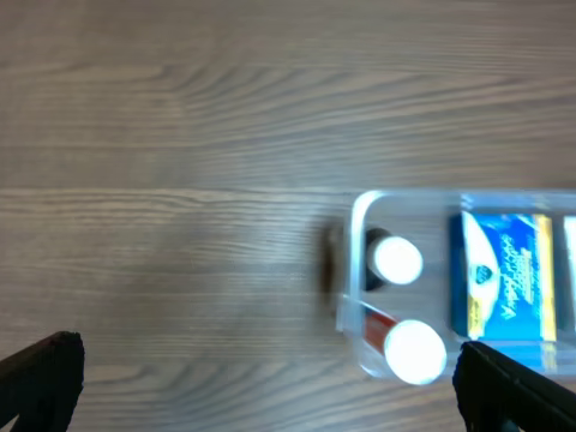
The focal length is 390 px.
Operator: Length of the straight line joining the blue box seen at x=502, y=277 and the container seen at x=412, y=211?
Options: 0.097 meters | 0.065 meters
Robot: 0.097 meters
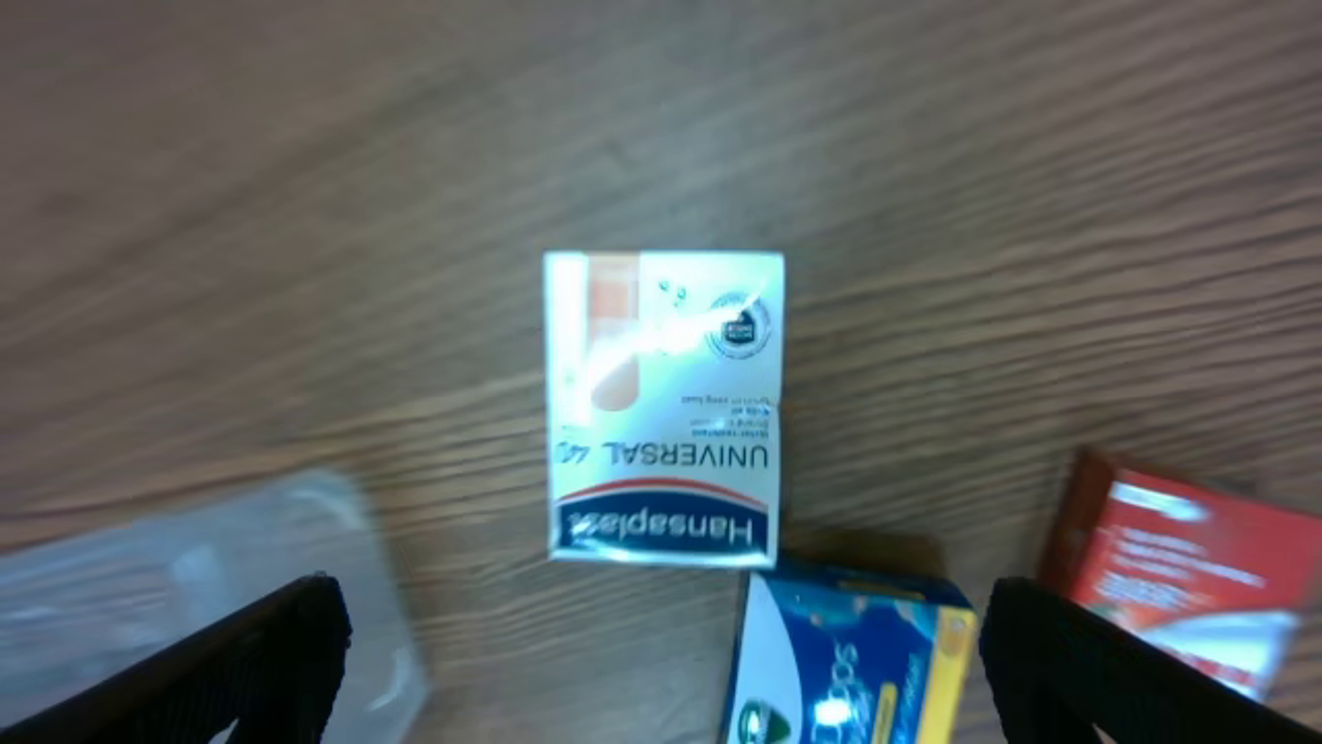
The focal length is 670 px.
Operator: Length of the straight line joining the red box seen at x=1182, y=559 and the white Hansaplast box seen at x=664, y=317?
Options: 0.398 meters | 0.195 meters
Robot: 0.195 meters
